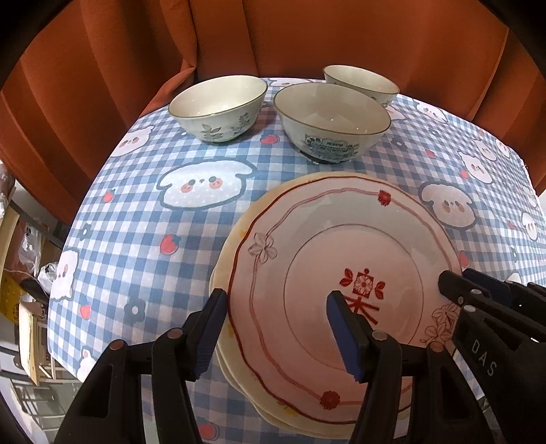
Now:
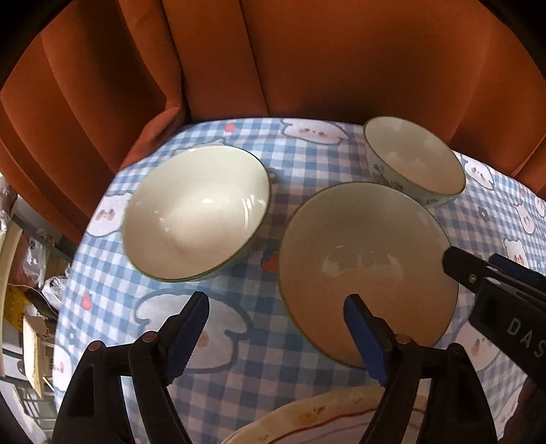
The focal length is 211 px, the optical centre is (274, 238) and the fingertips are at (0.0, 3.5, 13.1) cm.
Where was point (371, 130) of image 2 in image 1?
[329, 69]
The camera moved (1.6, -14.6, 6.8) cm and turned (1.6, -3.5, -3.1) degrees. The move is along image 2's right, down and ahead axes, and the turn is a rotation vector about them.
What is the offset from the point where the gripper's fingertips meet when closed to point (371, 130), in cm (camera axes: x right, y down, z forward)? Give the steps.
Same point in image 1: (329, 69)
Lens distortion: too large to triangulate
Depth by eye ≈ 18.4 cm
Right of the camera ≈ 10.2 cm
Down from the camera ≈ -11.4 cm
Offset = (right, down, depth) − fingertips = (10.2, -11.4, 18.4) − (0.0, 3.5, 13.1) = (10.2, -14.9, 5.3) cm
Between the fingers? no
